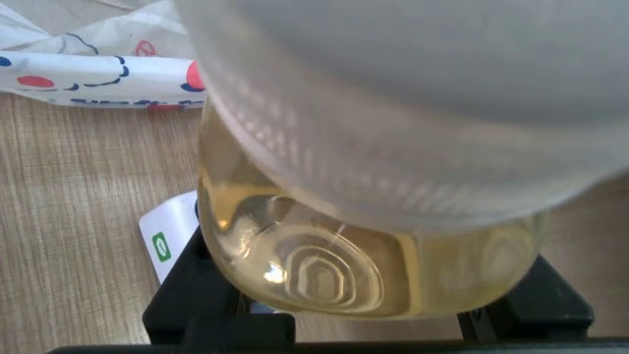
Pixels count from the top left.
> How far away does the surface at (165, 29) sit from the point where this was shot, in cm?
I'd say 28.2 centimeters.
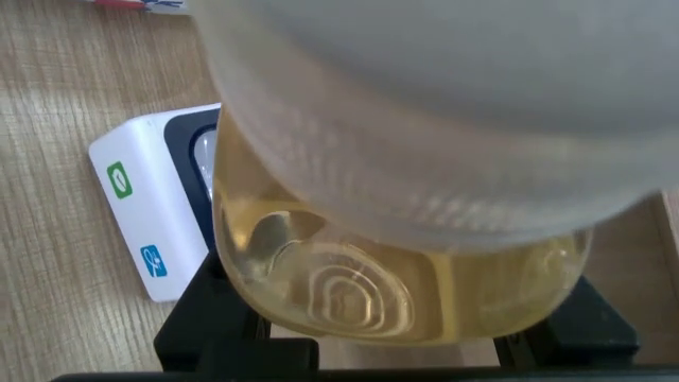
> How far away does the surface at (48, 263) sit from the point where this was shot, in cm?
I'd say 16.6 centimeters.
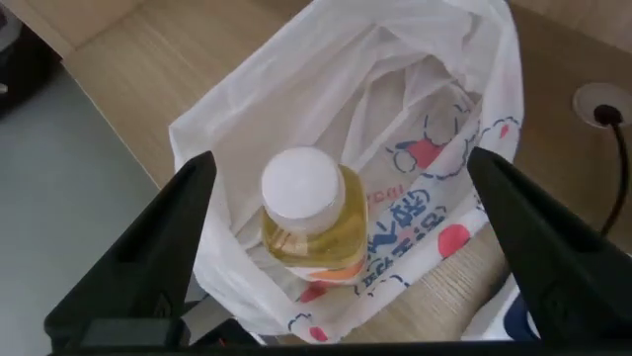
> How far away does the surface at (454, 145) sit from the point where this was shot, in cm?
I'd say 29.9 centimeters.
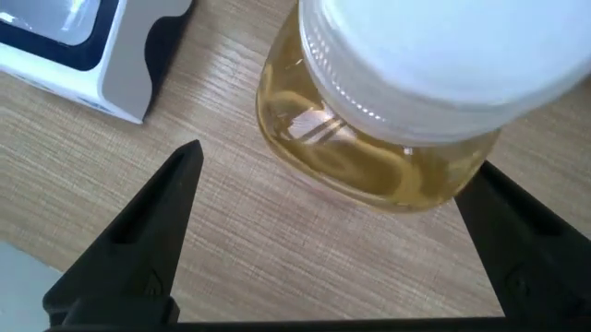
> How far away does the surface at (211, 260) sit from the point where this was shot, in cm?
I'd say 20.8 centimeters.
